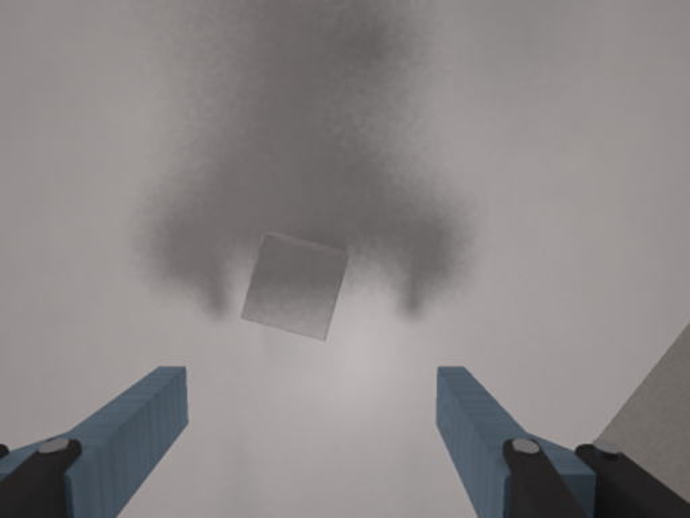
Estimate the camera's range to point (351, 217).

~0.177 m

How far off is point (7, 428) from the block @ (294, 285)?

~0.162 m

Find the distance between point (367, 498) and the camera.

~0.188 m

